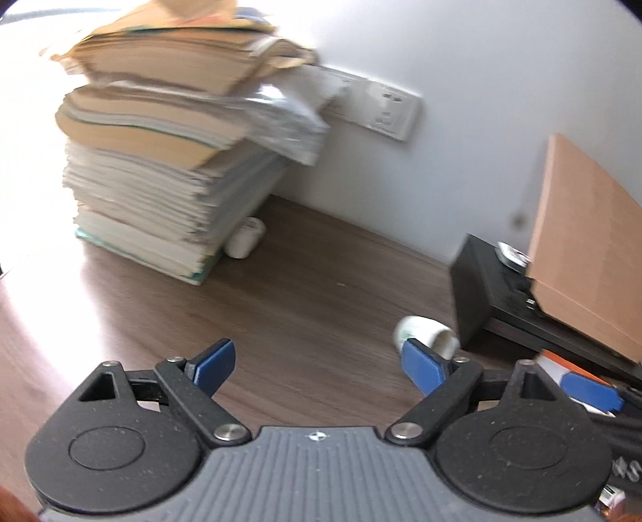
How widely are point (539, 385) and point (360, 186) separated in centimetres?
47.3

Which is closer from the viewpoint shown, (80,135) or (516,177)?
(80,135)

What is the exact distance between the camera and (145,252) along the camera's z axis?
0.305m

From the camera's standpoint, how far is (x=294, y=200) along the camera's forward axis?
0.551 meters

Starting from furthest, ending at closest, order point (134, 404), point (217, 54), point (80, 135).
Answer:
point (80, 135) → point (217, 54) → point (134, 404)

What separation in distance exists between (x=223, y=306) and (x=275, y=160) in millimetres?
241

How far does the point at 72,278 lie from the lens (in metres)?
0.261

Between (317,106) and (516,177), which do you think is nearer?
(317,106)

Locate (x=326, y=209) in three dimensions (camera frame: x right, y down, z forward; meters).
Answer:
(0.014, -0.121, 0.544)

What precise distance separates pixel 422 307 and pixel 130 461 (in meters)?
0.399

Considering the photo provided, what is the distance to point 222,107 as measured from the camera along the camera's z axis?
19.6cm

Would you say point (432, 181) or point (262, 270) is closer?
point (262, 270)

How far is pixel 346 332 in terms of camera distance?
326 millimetres

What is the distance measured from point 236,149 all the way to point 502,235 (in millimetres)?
465

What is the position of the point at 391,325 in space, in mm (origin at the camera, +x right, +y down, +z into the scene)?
(89, 62, 353)

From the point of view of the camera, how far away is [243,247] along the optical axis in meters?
0.360

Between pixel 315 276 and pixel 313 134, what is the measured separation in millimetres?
219

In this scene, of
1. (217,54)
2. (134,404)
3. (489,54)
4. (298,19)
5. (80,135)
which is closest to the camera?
(134,404)

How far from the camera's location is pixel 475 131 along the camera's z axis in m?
0.395

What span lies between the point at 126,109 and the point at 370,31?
0.382m

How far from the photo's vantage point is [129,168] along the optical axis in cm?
23.5

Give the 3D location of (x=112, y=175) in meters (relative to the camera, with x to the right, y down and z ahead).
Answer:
(-0.212, -0.102, 0.242)

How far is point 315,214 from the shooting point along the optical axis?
0.529m
